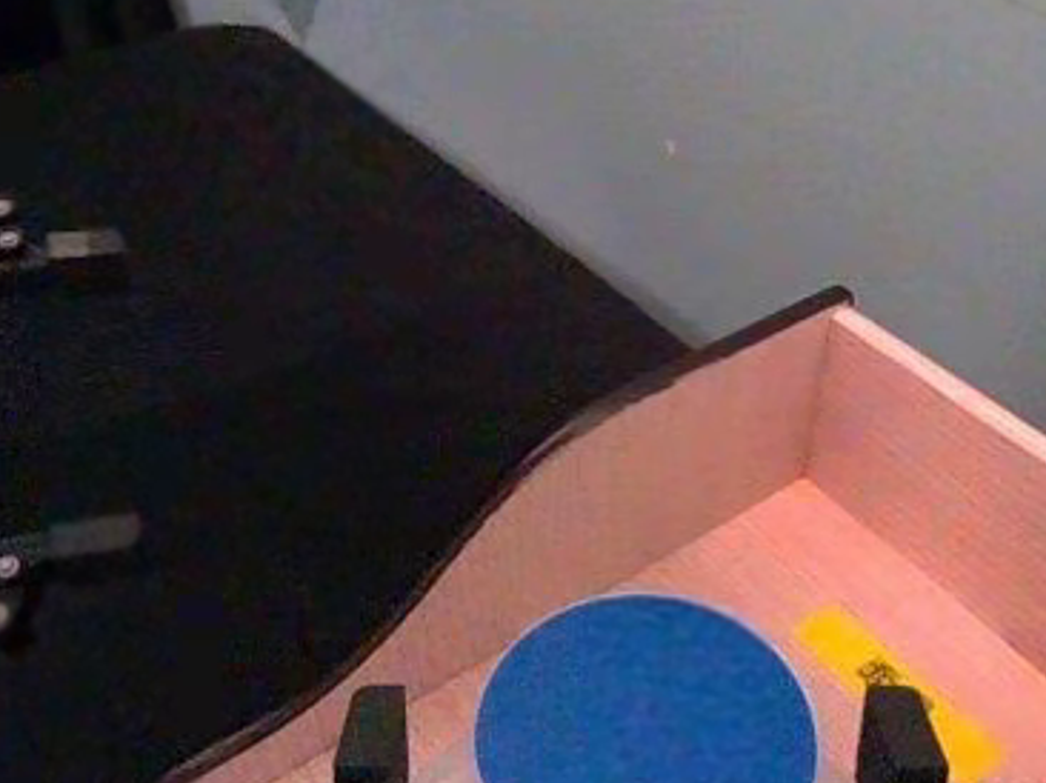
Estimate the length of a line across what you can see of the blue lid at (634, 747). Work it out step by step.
Real size ≈ 5.2 cm
Opposite edges: (472, 747), (818, 747)
Apparent size = 818 - 472 = 346 px
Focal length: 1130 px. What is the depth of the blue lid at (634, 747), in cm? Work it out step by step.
Distance from the camera = focal length · real size / apparent size = 1130 · 5.2 / 346 = 17.0 cm
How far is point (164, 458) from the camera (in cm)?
41.9
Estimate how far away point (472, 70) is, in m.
0.542
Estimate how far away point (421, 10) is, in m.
0.560
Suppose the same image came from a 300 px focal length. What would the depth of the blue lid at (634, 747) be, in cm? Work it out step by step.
Distance from the camera = focal length · real size / apparent size = 300 · 5.2 / 346 = 4.5 cm
